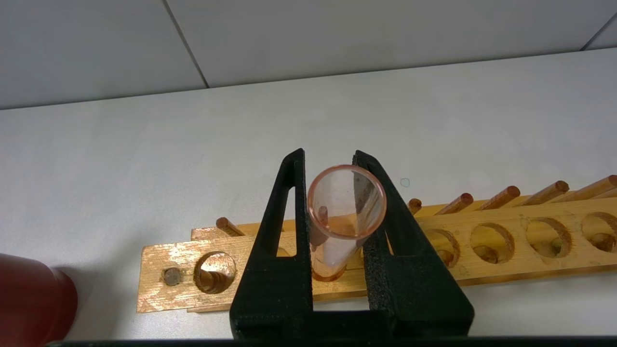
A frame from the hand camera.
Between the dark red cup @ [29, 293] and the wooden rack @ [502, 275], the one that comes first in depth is the wooden rack.
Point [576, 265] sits six inches from the camera.
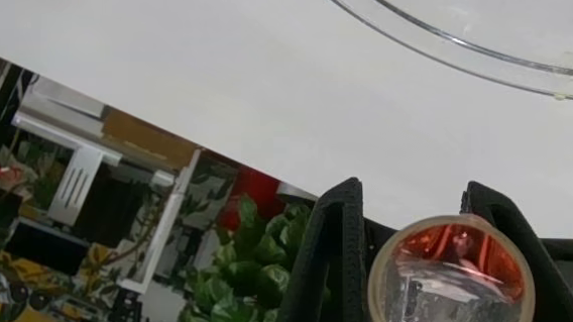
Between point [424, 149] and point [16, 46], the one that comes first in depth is point [424, 149].
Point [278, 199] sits one hundred inches from the camera.
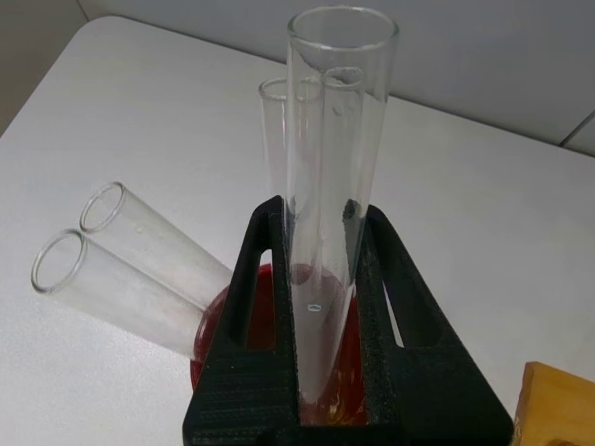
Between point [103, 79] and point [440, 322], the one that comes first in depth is point [440, 322].
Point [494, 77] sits twelve inches from the camera.
